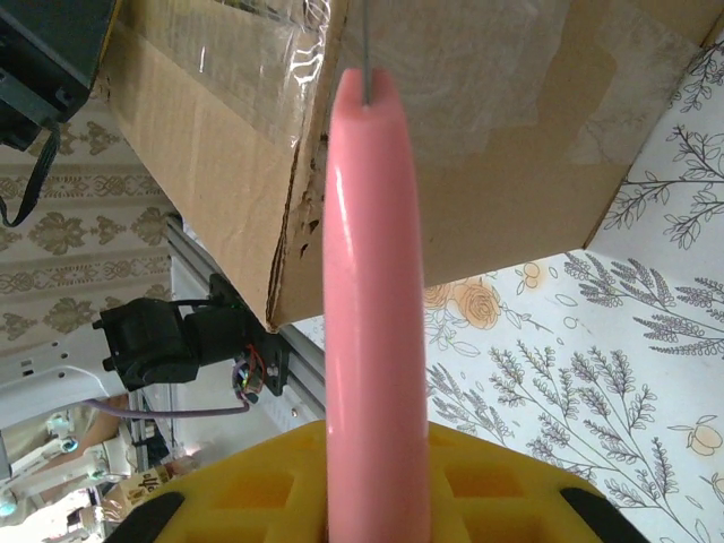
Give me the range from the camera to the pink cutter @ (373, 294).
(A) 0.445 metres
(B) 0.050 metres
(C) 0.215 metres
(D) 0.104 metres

B

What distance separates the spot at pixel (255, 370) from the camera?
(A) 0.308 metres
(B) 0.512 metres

B

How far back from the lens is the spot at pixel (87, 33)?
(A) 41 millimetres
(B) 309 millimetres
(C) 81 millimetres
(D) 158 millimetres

D

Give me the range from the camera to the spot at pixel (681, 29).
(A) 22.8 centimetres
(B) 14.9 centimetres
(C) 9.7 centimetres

B

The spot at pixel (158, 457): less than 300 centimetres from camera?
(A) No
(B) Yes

B

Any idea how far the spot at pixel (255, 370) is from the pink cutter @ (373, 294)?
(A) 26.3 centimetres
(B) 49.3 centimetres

B

